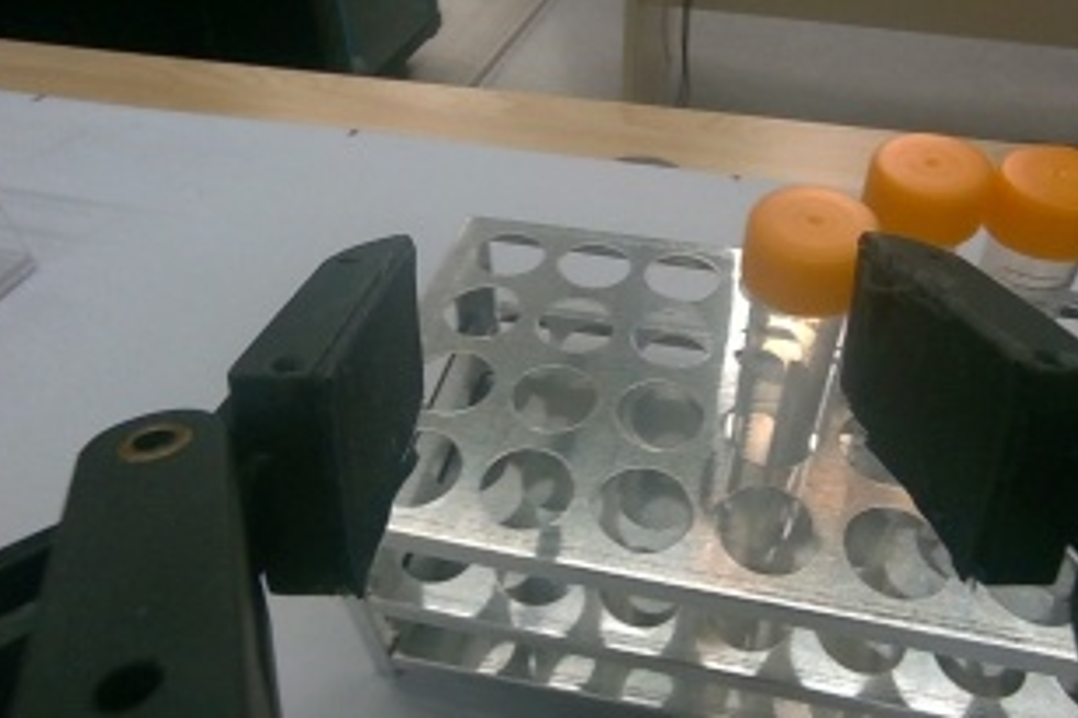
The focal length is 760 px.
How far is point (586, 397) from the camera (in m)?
0.167
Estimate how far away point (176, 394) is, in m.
0.267
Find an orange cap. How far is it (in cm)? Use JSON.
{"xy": [806, 225], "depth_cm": 11.7}
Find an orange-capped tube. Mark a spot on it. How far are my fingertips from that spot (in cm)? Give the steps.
Where the fingertips would meet: pixel (640, 342), depth: about 11.2 cm
Orange-capped tube: pixel (929, 183), depth: about 13.0 cm
Ahead = object depth - fingertip depth = 13.0 - 11.2 = 1.8 cm
Right of the fingertips: about 5.1 cm
Down from the fingertips: about -2.6 cm
Distance = sqrt(ahead^2 + right^2 + down^2) = sqrt(1.8^2 + 5.1^2 + (-2.6)^2) = 6.0 cm
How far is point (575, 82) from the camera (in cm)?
197.2
